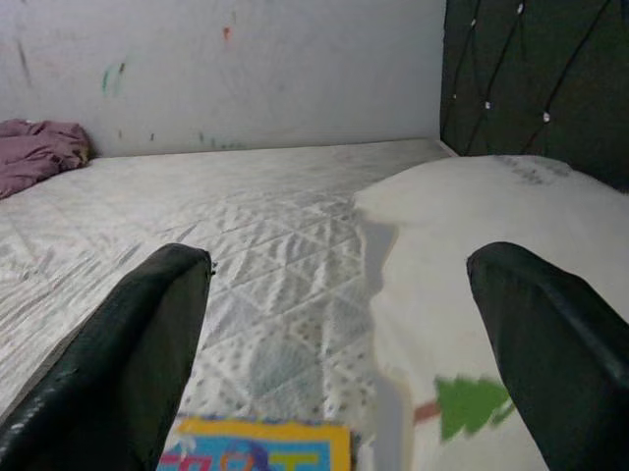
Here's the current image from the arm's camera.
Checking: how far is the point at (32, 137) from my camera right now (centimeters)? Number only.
136.8
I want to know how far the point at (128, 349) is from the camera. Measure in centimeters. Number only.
6.0
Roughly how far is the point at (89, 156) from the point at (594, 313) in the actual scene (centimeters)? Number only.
165.8
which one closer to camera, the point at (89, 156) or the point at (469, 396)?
point at (469, 396)
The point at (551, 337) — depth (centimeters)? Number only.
7.2
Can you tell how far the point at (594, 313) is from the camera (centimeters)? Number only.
6.7
